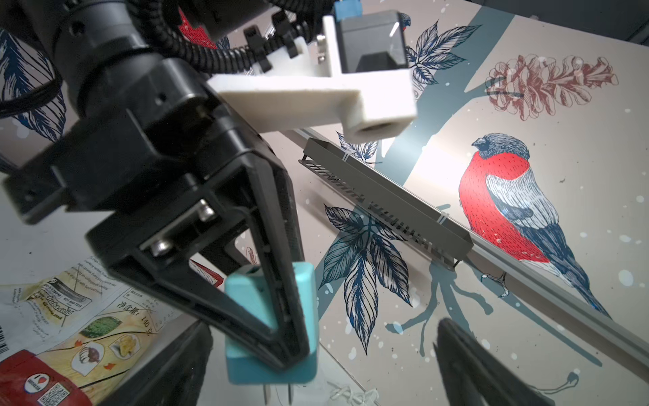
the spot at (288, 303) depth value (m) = 0.092
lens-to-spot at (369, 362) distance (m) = 0.575
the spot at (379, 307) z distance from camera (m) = 0.591
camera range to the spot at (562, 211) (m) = 0.495
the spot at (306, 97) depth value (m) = 0.098
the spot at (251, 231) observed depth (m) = 0.084
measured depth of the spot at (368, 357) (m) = 0.578
